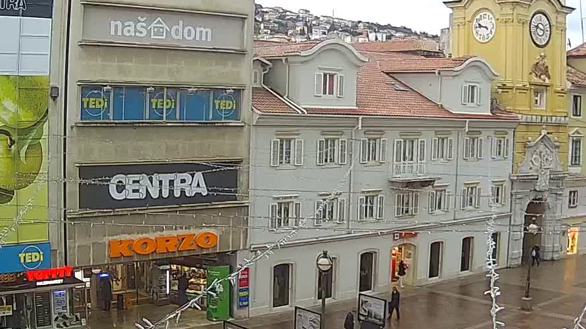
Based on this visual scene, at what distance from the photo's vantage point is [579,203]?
167ft

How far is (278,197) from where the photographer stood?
34.5 meters

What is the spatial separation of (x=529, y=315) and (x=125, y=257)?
16958mm

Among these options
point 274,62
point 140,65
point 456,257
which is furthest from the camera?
point 456,257

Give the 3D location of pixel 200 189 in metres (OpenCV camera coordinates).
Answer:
(-3.51, 0.96, 32.20)

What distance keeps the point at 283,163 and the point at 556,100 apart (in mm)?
21196

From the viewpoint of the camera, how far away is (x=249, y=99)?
33.2 metres

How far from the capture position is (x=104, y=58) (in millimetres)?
29656

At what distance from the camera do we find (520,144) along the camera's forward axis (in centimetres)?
4656

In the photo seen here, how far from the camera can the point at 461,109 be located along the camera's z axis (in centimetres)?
4294

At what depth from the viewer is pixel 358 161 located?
37.3 metres

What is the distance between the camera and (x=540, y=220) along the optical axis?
49.1 meters

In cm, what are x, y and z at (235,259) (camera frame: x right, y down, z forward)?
(-228, 381, 3359)

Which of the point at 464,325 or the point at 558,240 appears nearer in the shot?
the point at 464,325

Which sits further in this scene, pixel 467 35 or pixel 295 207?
pixel 467 35

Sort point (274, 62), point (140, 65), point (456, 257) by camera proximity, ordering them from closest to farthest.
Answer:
1. point (140, 65)
2. point (274, 62)
3. point (456, 257)

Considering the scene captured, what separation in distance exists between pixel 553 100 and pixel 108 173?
28631mm

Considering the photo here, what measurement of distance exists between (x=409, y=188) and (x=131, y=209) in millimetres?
14488

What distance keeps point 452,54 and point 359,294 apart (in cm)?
2328

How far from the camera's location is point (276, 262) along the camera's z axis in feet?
113

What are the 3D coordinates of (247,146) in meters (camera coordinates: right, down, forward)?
(-1.76, -0.72, 33.31)

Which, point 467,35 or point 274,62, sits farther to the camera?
point 467,35

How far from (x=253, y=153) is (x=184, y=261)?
18.7 ft
